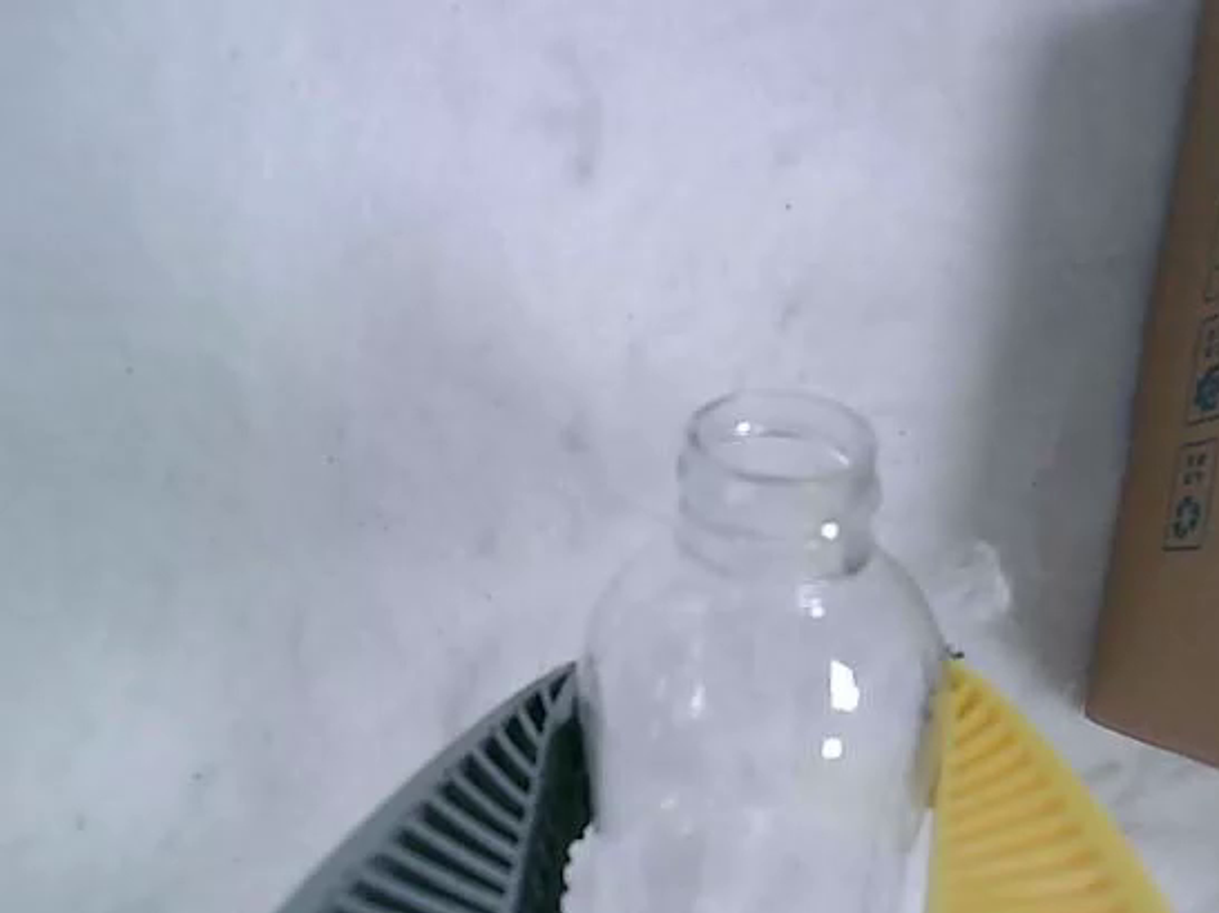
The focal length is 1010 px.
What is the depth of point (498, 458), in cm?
18.9
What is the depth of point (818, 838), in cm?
11.6
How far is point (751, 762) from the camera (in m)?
0.113
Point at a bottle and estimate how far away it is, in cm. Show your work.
Position in the image: (795, 724)
Edge pixels: (590, 732), (923, 732)
Apparent span = 923 - 590 = 333 px
Actual span ~ 3.9 cm
Depth = focal length * actual span / apparent span = 1010 * 3.9 / 333 = 11.8 cm
